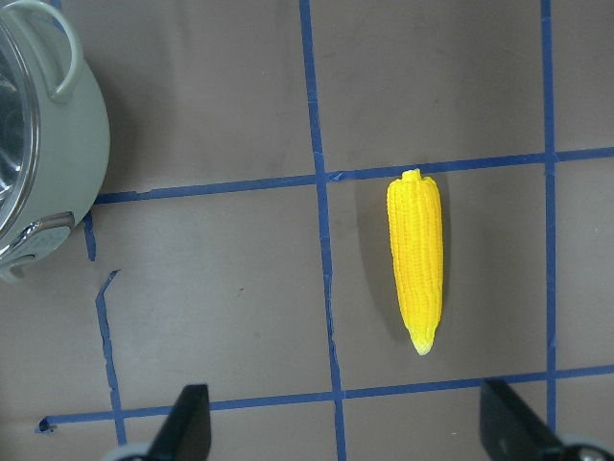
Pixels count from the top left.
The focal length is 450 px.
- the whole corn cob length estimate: 0.19 m
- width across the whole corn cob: 0.05 m
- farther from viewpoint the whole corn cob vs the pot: the whole corn cob
